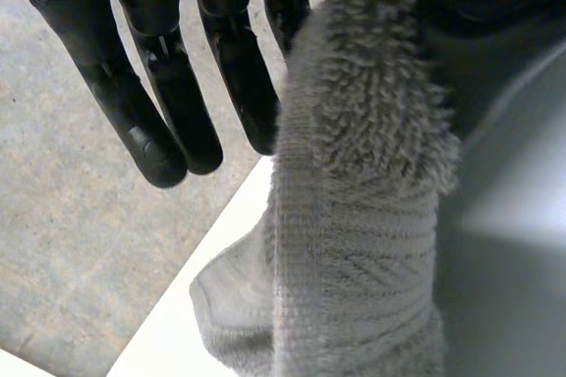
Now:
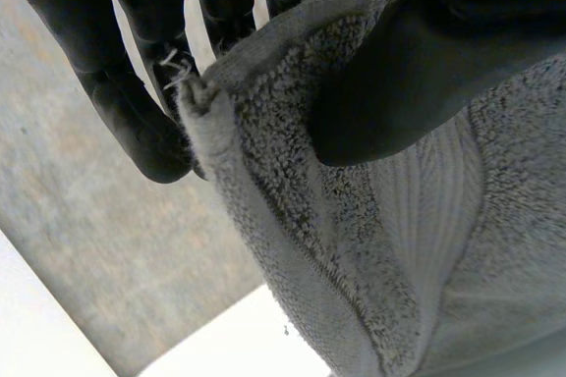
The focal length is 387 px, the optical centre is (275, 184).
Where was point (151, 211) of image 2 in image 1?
[50, 203]
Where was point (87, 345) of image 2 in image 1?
[31, 368]
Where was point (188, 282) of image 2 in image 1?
[121, 264]
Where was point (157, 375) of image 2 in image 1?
[118, 370]
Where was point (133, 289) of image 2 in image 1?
[62, 292]
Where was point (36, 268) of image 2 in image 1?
out of view
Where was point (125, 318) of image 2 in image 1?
[66, 326]
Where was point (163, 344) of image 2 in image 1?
[119, 337]
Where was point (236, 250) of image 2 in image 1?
[161, 213]
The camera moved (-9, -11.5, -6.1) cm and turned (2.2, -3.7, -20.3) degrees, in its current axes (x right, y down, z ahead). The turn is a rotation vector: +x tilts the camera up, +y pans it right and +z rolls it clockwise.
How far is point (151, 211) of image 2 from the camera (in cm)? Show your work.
In image 1: (50, 203)
Lens distortion: small
Corrected for the turn = (50, 203) rotated by (-2.2, 3.7, 20.3) degrees = (87, 144)
Shift in y = 144 − 211 = -67 px
Pixels from centre = 144 − 184 = -40 px
Depth = (focal length × move down − pixels from centre × move ahead) / shift = (387 × (-11.5) − (-40) × (-6.1)) / (-67) = (-4450.5 − 244) / (-67) = -4694.5 / (-67) = 70.1 cm
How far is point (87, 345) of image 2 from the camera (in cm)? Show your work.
In image 1: (31, 368)
Lens distortion: small
Corrected for the turn = (31, 368) rotated by (-2.2, 3.7, 20.3) degrees = (12, 288)
Shift in x = 12 − 87 = -75 px
Pixels from centre = 12 − 275 = -263 px
Depth = (focal length × move right − pixels from centre × move ahead) / shift = (387 × (-9) − (-263) × (-6.1)) / (-75) = (-3483 − 1604.3) / (-75) = -5087.3 / (-75) = 67.8 cm
